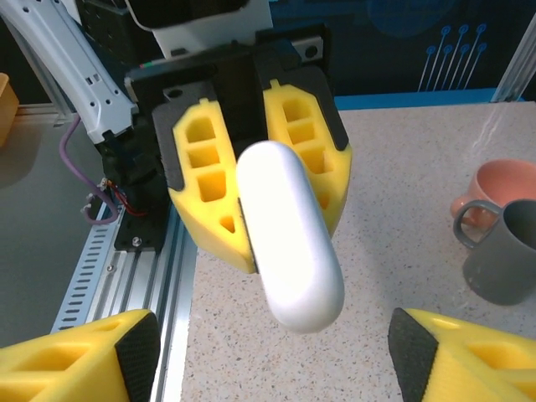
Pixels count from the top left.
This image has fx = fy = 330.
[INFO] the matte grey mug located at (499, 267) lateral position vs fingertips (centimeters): right 26
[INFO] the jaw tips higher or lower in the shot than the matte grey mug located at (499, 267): lower
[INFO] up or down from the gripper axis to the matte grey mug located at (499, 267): down
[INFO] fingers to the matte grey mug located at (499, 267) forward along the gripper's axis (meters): 0.23
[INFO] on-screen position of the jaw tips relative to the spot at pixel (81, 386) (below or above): above
